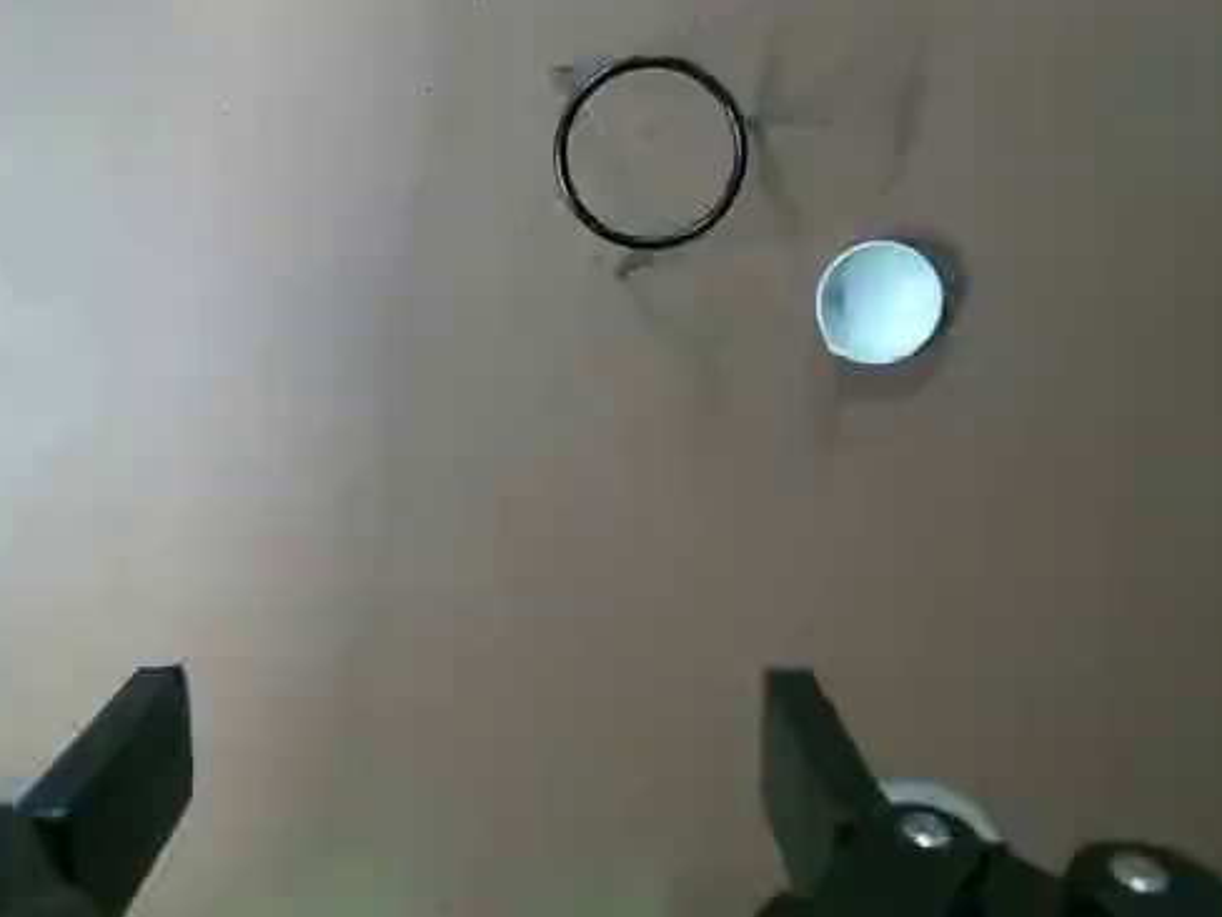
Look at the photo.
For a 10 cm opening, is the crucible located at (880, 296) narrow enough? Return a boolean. True
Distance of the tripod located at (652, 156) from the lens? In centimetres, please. 53.2 cm
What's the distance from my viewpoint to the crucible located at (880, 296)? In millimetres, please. 530 mm
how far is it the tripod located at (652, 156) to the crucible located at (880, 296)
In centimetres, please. 14.7 cm
